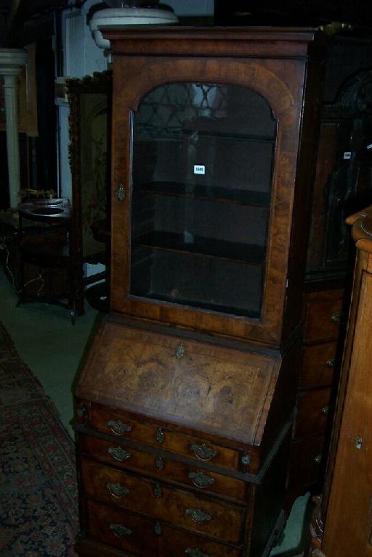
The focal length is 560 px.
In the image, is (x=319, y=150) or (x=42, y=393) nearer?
(x=319, y=150)

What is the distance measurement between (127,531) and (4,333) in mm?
2534

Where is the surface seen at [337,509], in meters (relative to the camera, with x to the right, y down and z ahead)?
(0.36, 0.55, 1.35)

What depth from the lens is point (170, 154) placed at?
2.10 metres

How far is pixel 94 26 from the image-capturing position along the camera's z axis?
3.32 m

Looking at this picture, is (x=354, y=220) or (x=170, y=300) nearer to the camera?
(x=354, y=220)

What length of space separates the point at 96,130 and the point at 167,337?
112 inches

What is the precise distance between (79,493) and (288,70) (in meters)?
1.72

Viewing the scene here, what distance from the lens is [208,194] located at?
205cm

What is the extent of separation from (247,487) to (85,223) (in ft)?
10.1

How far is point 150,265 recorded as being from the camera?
6.96 ft

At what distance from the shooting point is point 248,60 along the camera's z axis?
167 centimetres

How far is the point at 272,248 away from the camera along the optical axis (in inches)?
71.0

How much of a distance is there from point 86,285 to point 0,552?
8.76 ft

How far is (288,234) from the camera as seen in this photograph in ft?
5.80

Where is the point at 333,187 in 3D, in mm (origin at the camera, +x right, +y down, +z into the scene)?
(590, -364, 2252)

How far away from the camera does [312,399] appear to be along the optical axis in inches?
97.3

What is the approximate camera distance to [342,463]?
1319 mm

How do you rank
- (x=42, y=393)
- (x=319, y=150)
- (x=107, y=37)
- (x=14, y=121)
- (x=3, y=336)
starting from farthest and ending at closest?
(x=14, y=121)
(x=3, y=336)
(x=42, y=393)
(x=319, y=150)
(x=107, y=37)

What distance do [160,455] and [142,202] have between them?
2.97 feet

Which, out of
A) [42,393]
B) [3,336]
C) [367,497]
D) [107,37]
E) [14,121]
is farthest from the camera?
[14,121]

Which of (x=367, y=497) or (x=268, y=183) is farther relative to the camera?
(x=268, y=183)

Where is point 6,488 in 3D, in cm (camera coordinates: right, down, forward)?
(-87, 101, 272)
